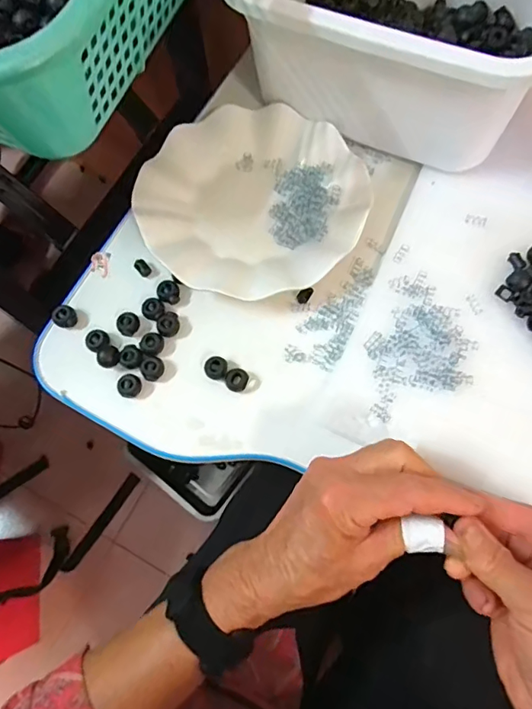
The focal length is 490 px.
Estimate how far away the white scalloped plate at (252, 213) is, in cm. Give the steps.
Edge pixels: (131, 201), (372, 201)
True span ≈ 19.7 cm
Span in the image = 372 - 131 = 241 px
Distance from the camera = focal length * true span / span in the image = 490 * 19.7 / 241 = 40.1 cm
